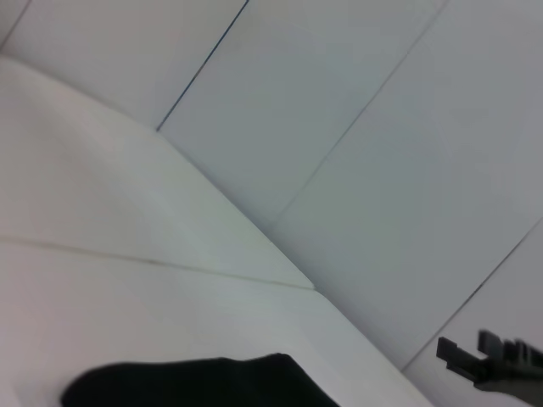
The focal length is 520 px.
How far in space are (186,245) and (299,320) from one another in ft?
0.62

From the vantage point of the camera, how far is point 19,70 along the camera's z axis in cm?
88.5

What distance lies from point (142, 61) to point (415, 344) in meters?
0.75

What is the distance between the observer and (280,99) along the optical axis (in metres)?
1.05

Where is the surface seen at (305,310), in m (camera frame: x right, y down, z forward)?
(0.061, 0.158, 0.780)

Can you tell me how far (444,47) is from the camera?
927 mm

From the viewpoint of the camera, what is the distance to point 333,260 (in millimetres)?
955

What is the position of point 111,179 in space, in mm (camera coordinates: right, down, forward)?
(-210, -37, 707)

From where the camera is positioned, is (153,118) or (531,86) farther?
(153,118)

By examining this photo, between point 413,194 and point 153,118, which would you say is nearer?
point 413,194

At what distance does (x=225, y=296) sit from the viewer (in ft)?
2.01

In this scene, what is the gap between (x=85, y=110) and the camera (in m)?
0.94

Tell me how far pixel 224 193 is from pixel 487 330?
55.3 centimetres

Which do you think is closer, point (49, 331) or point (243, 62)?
point (49, 331)

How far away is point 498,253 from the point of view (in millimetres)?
838

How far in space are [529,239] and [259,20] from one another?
680mm

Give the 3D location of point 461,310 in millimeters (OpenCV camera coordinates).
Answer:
(319, 170, 846)

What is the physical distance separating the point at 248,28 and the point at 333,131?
12.35 inches

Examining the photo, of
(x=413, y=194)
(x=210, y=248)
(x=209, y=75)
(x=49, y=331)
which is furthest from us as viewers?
(x=209, y=75)

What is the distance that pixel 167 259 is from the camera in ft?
1.94

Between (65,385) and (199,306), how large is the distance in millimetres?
230

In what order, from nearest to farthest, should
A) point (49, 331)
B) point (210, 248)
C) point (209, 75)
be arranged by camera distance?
point (49, 331)
point (210, 248)
point (209, 75)

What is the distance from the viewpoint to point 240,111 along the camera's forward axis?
1090 mm
